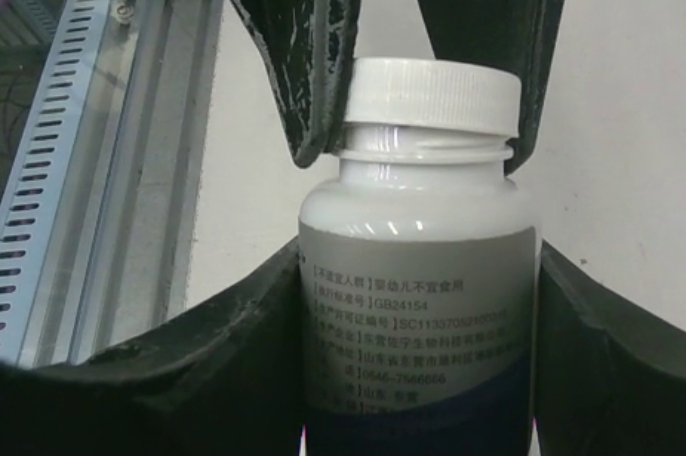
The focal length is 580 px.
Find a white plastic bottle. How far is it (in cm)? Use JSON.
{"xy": [420, 249], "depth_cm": 9.7}
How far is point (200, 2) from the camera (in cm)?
45.3
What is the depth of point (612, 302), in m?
0.100
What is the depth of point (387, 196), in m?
0.102
